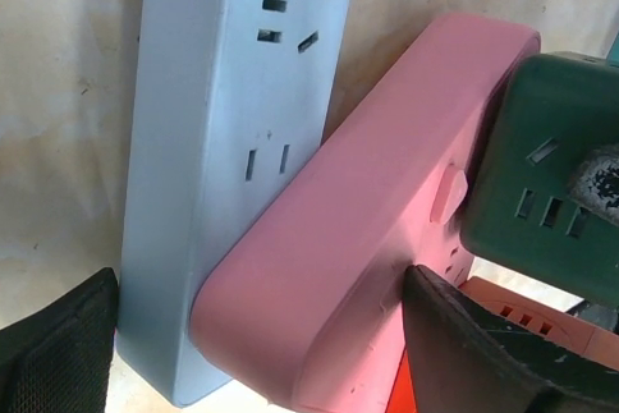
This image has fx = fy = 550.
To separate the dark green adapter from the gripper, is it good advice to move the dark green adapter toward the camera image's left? no
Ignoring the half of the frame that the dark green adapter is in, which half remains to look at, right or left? left
